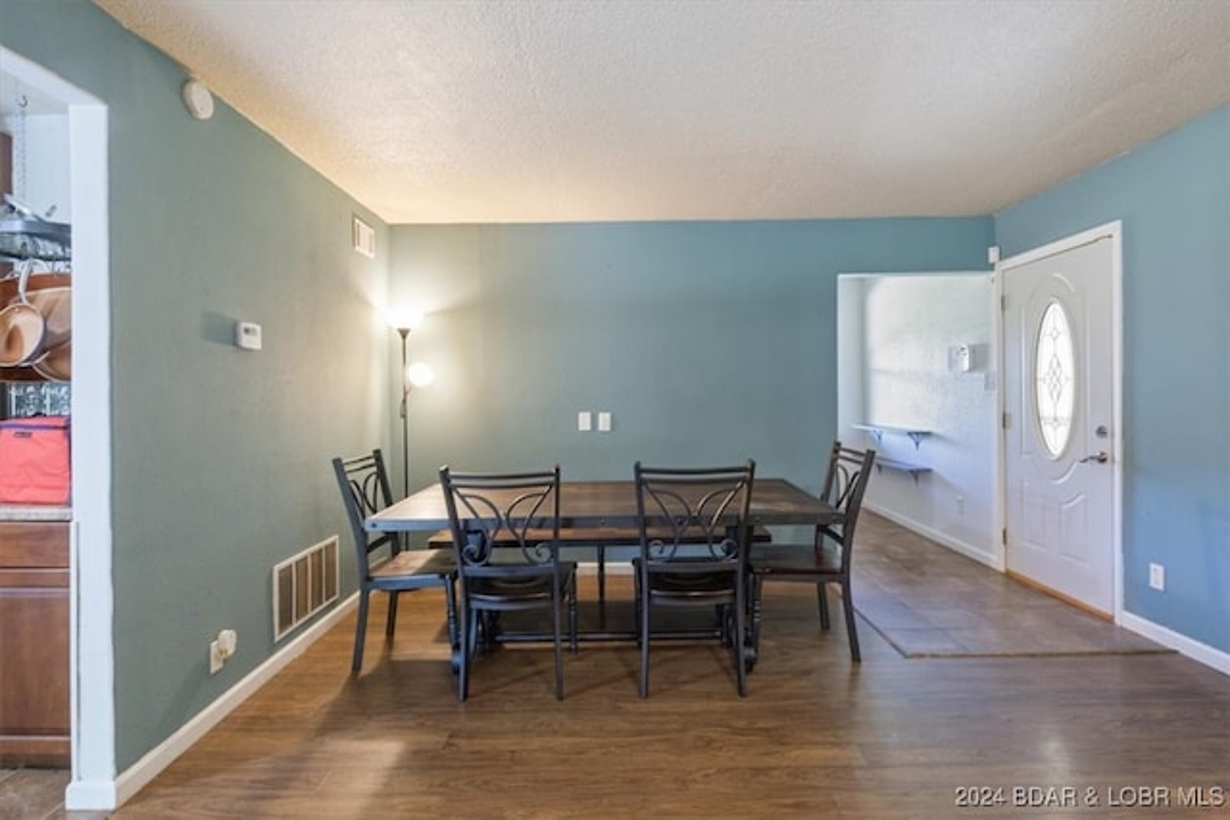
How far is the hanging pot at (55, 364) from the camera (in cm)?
188.4
